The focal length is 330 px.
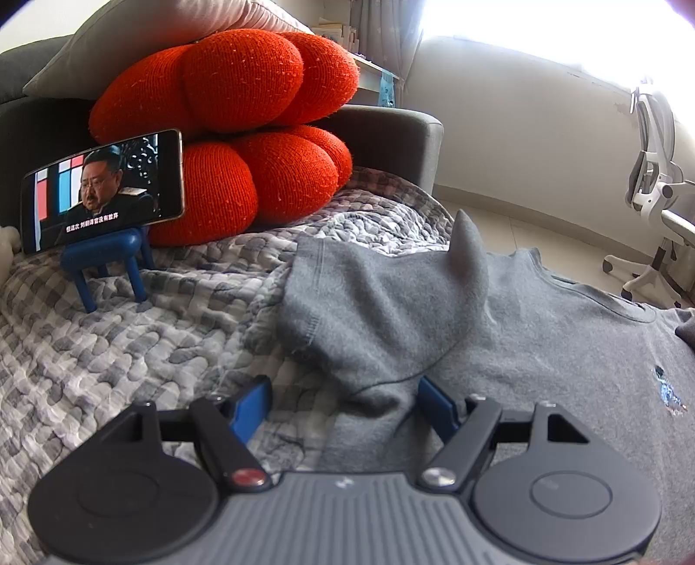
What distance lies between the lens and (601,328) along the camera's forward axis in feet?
0.672

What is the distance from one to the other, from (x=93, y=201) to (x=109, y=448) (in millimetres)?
228

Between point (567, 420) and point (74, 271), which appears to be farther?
point (74, 271)

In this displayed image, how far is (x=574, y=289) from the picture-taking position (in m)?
0.252

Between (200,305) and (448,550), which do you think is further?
(200,305)

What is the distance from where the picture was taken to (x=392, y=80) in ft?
4.474

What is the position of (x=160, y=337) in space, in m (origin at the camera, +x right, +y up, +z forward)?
(-0.124, -0.022, 0.195)

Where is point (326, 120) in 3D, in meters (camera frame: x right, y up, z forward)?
(-0.029, 0.309, 0.478)

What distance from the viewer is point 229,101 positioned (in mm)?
249

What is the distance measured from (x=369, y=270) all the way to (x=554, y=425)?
138mm

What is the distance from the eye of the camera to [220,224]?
279 millimetres

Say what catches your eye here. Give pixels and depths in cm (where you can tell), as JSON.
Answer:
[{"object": "sofa", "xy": [391, 134], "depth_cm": 45.9}, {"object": "blue stand", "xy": [103, 250], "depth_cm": 19.2}, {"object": "pale pillow", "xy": [143, 39]}, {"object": "phone", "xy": [104, 186], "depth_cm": 19.5}, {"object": "grey checked quilt", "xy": [130, 339], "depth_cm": 19.1}, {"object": "grey sweatshirt", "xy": [564, 347], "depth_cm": 18.1}]

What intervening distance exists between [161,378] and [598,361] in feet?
0.934

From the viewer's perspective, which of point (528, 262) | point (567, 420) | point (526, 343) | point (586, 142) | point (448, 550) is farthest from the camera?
point (586, 142)

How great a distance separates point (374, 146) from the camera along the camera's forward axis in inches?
18.82

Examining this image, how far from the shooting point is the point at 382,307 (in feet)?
0.551

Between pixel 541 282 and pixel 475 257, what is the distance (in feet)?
0.339

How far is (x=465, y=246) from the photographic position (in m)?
0.220
